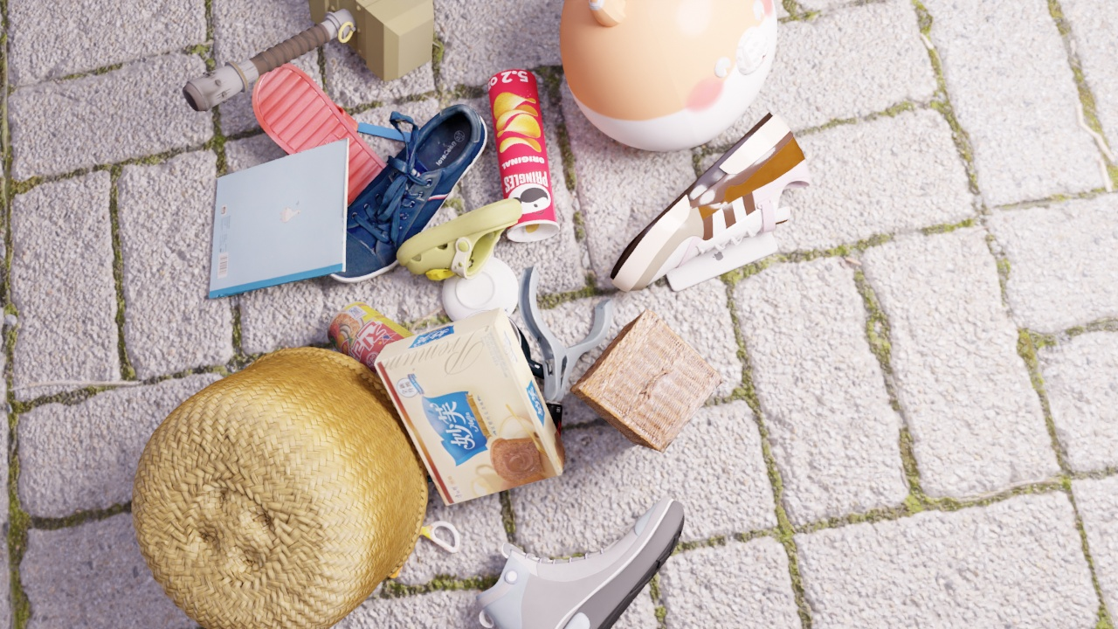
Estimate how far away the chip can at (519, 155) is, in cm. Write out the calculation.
Edge pixels: (511, 69), (534, 241)
Real span across the view ≈ 23.1 cm
Apparent span = √((534 - 511)² + (241 - 69)²) = 174 px
Focal length ≈ 800 px
Distance from the camera = focal length · real span / apparent span = 800 · 23.1 / 174 = 106.2 cm
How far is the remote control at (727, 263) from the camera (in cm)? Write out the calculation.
Edge pixels: (668, 282), (775, 239)
Real span across the view ≈ 15.0 cm
Apparent span = √((775 - 668)² + (282 - 239)²) = 115 px
Distance from the camera = focal length · real span / apparent span = 800 · 15.0 / 115 = 104.3 cm
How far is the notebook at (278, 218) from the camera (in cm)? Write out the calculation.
Edge pixels: (347, 139), (209, 297)
Real span across the view ≈ 28.1 cm
Apparent span = √((347 - 209)² + (297 - 139)²) = 210 px
Distance from the camera = focal length · real span / apparent span = 800 · 28.1 / 210 = 107.0 cm
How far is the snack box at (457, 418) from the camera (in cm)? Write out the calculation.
Edge pixels: (438, 327), (508, 489)
Real span across the view ≈ 20.6 cm
Apparent span = √((508 - 438)² + (489 - 327)²) = 176 px
Distance from the camera = focal length · real span / apparent span = 800 · 20.6 / 176 = 93.6 cm
